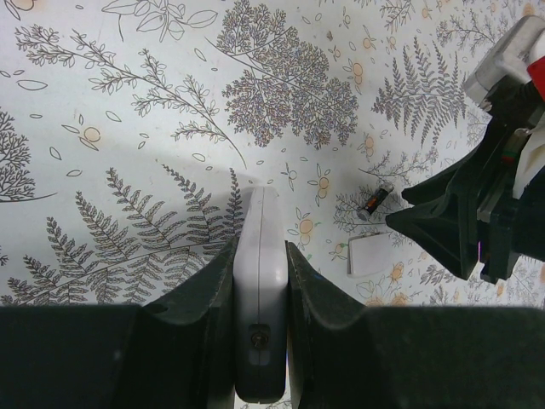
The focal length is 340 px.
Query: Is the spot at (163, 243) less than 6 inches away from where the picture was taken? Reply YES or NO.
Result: NO
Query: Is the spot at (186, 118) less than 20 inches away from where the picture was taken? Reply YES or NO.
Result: YES
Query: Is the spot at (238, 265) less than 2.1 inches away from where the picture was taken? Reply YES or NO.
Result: NO
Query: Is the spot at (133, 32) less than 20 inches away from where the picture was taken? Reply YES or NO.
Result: YES
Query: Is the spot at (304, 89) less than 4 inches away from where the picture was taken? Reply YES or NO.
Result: NO
